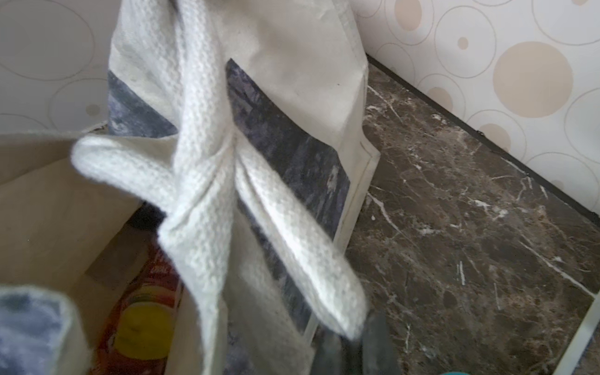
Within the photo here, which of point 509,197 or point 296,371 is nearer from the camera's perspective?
point 296,371

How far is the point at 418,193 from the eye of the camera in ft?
1.323

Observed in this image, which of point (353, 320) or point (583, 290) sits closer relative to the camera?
point (353, 320)

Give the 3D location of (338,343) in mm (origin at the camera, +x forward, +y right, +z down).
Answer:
(82, 10, 36)

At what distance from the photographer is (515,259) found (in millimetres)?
346

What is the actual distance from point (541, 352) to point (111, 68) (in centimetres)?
41.9

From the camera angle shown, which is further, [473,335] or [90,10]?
[90,10]

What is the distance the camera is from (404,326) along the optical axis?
32.5cm

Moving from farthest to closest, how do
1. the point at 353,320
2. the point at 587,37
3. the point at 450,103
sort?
1. the point at 450,103
2. the point at 587,37
3. the point at 353,320

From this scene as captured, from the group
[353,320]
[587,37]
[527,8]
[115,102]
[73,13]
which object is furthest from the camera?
[73,13]

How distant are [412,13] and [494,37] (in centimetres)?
14.4

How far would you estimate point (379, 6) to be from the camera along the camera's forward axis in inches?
20.53

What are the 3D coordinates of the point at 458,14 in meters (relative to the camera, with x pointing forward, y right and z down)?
(0.408, 0.236, -0.241)

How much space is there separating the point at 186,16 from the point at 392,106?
0.435 meters

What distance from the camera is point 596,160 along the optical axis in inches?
13.92

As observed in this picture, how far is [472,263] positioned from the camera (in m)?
0.349

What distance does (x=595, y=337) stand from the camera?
297mm

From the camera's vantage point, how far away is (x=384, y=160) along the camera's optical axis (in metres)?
0.435

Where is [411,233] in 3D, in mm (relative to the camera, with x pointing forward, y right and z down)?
(377, 141, 54)

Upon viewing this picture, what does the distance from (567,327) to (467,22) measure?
0.386m

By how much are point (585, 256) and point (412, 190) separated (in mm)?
225

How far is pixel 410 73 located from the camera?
538 mm

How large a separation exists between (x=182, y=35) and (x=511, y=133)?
1.626 ft
